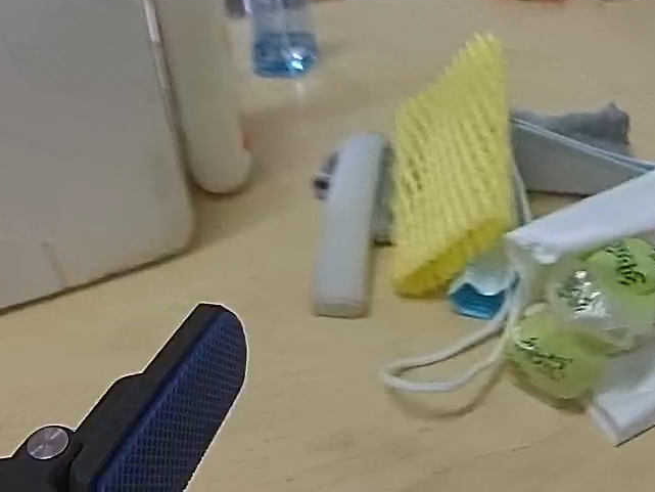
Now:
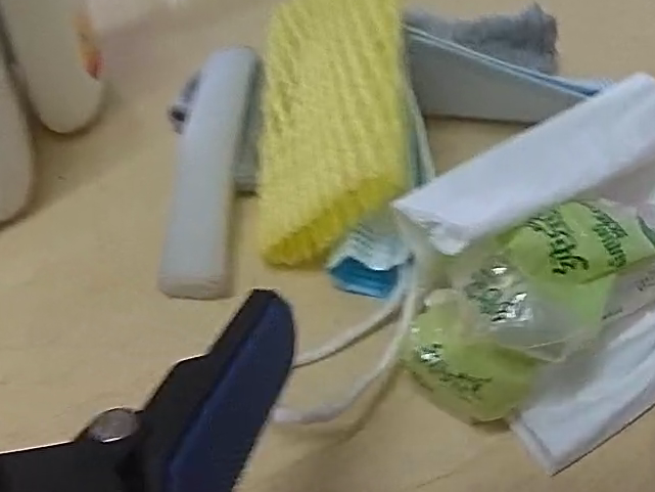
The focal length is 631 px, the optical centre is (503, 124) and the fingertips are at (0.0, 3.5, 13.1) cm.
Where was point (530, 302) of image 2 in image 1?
[602, 299]
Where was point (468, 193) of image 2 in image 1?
[559, 229]
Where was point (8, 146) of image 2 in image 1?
[176, 196]
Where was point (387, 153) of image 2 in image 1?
[500, 202]
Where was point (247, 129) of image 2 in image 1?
[380, 195]
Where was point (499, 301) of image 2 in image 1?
[580, 297]
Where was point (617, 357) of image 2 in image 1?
out of view
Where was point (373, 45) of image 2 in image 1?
[487, 128]
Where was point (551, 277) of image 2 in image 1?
[618, 287]
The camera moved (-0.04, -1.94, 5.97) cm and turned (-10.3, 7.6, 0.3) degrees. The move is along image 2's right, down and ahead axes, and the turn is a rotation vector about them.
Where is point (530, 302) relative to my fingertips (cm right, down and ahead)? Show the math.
In image 1: (602, 299)
Lens distortion: small
With the camera's turn undone = (602, 299) rotated by (10.3, -7.6, -0.3) degrees = (516, 180)
Shift in y = 180 - 302 = -122 px
Pixels from centre = 180 - 124 = 56 px
Depth = (focal length * move down - pixels from centre * move ahead) / shift = (631 * (-1.94) - 56 * 5.97) / (-122) = (-1224.14 - 334.32) / (-122) = -1558.46 / (-122) = 12.8 cm
Right of the camera = (x - centre x) * depth / focal length = (530 - 503) * 12.8 / 631 = 0.5 cm
Down from the camera = (y - centre y) * depth / focal length = (302 - 124) * 12.8 / 631 = 3.6 cm
Offset = (right, down, depth) - fingertips = (0.5, 3.6, 12.8) - (0.0, 3.5, 13.1) = (0.5, 0.1, -0.3) cm
Between the fingers? yes
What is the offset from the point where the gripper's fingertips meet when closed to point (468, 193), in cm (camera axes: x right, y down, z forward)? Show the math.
In image 1: (559, 229)
Lens distortion: small
With the camera's turn undone = (559, 229) rotated by (10.3, -7.6, -0.3) degrees = (475, 114)
Shift in y = 114 - 193 = -79 px
Pixels from centre = 114 - 124 = -10 px
Depth = (focal length * move down - pixels from centre * move ahead) / shift = (631 * (-1.94) - (-10) * 5.97) / (-79) = (-1224.14 - (-59.7)) / (-79) = -1164.44 / (-79) = 14.7 cm
Right of the camera = (x - centre x) * depth / focal length = (468 - 503) * 14.7 / 631 = -0.8 cm
Down from the camera = (y - centre y) * depth / focal length = (193 - 124) * 14.7 / 631 = 1.6 cm
Offset = (right, down, depth) - fingertips = (-0.8, 1.6, 14.7) - (0.0, 3.5, 13.1) = (-0.8, -1.9, 1.6) cm
Between the fingers? no
